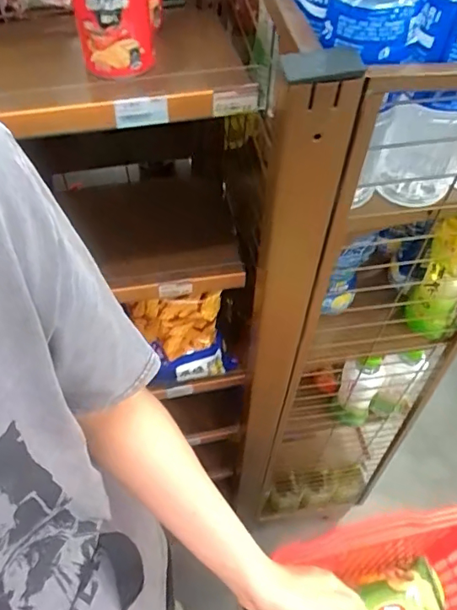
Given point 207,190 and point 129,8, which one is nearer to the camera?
point 129,8

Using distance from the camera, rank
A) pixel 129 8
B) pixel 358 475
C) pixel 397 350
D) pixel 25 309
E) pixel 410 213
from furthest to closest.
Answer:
pixel 358 475
pixel 397 350
pixel 410 213
pixel 129 8
pixel 25 309

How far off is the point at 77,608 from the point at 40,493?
0.189 metres

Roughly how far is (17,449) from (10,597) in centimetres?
14.6

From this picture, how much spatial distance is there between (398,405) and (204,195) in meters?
0.472

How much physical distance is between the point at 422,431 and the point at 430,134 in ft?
5.271

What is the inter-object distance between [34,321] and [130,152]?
0.679 metres

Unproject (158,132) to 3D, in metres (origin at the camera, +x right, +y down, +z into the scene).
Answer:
(-0.119, -0.288, 0.843)

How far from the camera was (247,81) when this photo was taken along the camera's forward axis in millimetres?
484

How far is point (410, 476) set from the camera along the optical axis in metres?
1.859

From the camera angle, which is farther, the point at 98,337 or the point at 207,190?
the point at 207,190

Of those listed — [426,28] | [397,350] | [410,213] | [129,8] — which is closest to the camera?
[426,28]

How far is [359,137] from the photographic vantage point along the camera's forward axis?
1.347 ft

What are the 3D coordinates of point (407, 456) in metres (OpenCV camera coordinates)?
(0.651, 0.550, 1.862)

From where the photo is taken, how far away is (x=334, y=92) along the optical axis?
0.356m

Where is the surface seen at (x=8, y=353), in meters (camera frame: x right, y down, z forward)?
(-0.116, 0.026, 0.260)

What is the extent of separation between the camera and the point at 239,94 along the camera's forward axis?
1.561 ft

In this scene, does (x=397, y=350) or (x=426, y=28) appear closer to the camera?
(x=426, y=28)

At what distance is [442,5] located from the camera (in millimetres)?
381

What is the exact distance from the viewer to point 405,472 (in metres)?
1.863

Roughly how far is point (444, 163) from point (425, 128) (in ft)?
0.178

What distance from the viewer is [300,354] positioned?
2.130ft

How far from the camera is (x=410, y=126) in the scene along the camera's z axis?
438 mm
